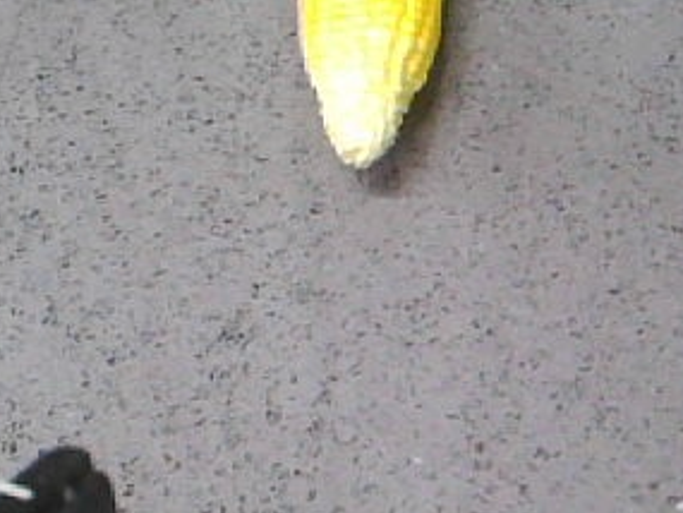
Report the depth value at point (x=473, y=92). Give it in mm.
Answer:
Looks like 365 mm.
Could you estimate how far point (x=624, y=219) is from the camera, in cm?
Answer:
Around 33.4 cm.
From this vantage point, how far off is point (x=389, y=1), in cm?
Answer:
Its depth is about 33.5 cm.
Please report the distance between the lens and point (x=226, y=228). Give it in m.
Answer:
Depth: 0.338 m.
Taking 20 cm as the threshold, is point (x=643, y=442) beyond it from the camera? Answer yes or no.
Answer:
Yes.
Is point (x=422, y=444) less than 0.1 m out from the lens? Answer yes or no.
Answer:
No.
